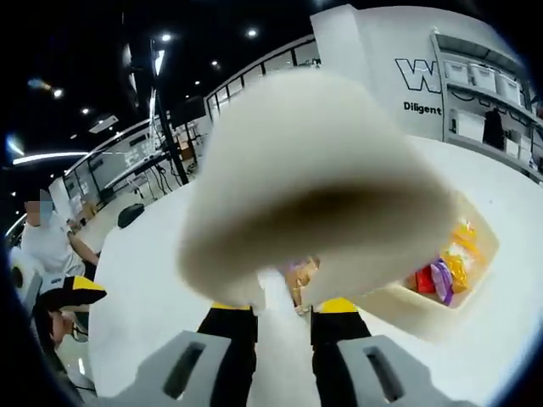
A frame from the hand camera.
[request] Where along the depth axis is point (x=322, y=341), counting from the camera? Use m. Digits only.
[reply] 0.06
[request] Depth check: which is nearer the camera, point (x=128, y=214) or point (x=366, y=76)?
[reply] point (x=128, y=214)
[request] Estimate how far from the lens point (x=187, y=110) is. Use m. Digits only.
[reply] 1.89
